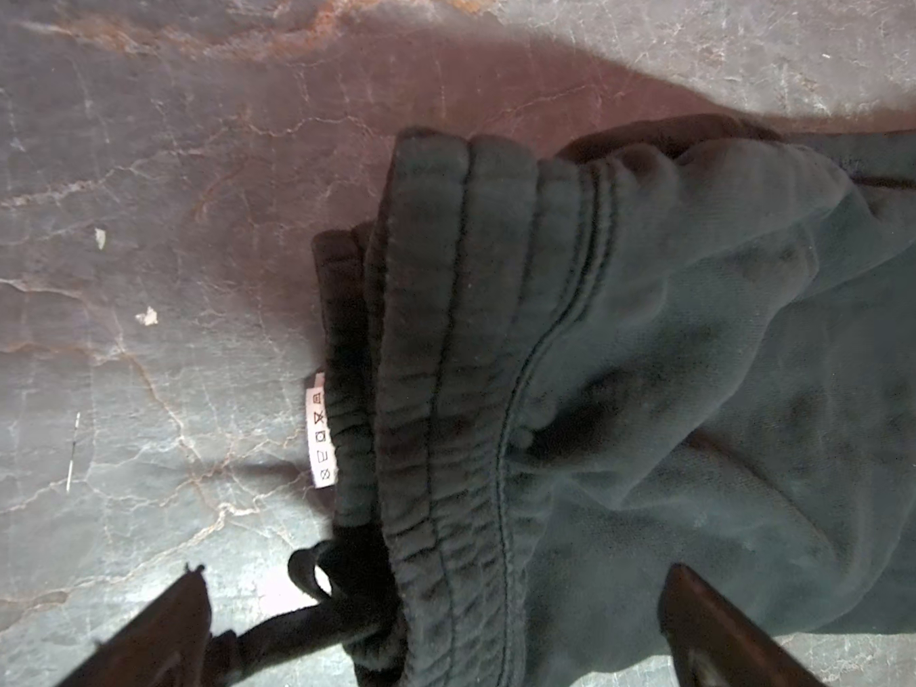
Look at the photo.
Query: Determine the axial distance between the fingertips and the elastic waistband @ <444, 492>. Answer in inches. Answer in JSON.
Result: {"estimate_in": 1.4}
